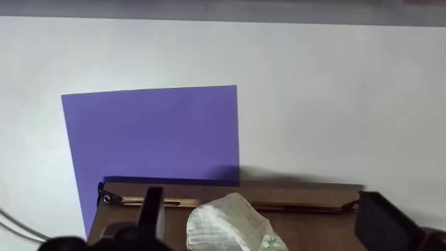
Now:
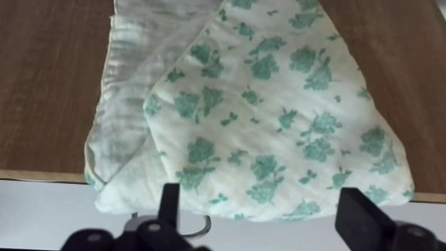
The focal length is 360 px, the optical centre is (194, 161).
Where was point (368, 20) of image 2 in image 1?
out of view
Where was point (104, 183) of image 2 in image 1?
out of view
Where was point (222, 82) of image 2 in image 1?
out of view
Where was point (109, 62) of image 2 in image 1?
out of view
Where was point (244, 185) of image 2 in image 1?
out of view
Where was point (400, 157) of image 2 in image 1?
out of view
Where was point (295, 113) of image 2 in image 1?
out of view
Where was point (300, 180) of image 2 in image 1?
out of view
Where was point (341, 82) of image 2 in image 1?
out of view
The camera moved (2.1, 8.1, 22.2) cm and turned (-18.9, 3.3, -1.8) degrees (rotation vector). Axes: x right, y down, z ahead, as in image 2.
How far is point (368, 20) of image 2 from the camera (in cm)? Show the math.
In image 1: out of view, so can't triangulate
Depth ≈ 27.8 cm
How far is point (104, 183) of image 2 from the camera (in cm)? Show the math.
In image 1: out of view, so can't triangulate
Depth ≈ 18.8 cm
